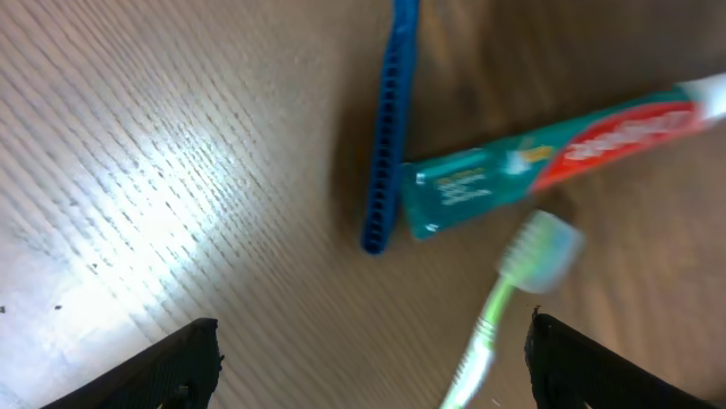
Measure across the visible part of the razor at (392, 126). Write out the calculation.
Real size ~ 1.3 cm
Edge pixels: (376, 125), (406, 128)
Size in pixels = sqrt((406 - 376)**2 + (128 - 125)**2) = 30 px
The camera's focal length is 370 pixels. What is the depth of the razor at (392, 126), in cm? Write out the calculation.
Distance from the camera = focal length * real size / size in pixels = 370 * 1.3 / 30 = 16.0 cm
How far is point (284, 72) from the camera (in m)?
0.147
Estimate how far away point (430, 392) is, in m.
0.203
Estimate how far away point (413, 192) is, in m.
0.159
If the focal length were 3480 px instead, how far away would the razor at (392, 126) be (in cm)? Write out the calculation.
Distance from the camera = focal length * real size / size in pixels = 3480 * 1.3 / 30 = 150.8 cm
